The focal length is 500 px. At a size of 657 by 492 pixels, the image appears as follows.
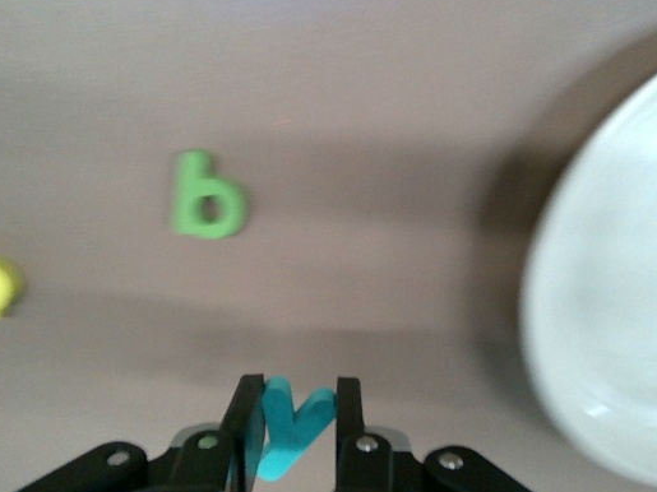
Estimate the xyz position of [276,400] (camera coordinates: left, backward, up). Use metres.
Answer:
(0.016, -0.153, -0.047)

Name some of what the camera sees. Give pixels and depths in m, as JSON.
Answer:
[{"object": "beige plate", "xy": [638, 301], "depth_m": 0.205}]

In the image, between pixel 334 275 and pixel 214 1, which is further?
pixel 334 275

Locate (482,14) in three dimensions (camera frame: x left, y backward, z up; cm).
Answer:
(-5.5, -17.2, 8.3)

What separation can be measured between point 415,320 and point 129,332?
0.400 ft

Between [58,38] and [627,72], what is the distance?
0.208 meters

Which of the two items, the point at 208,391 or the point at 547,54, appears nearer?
the point at 547,54

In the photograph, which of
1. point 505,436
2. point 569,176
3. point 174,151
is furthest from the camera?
point 505,436

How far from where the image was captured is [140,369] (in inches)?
8.61

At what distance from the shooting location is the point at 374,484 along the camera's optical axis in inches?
4.01

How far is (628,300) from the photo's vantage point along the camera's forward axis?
0.205m

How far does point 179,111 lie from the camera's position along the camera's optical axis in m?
0.182

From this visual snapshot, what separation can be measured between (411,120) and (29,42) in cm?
14.0

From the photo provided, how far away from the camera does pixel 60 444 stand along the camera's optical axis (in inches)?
9.11

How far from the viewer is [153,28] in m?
0.172

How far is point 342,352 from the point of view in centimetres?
21.7

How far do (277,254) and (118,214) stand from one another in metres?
0.065

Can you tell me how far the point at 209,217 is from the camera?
7.66 inches
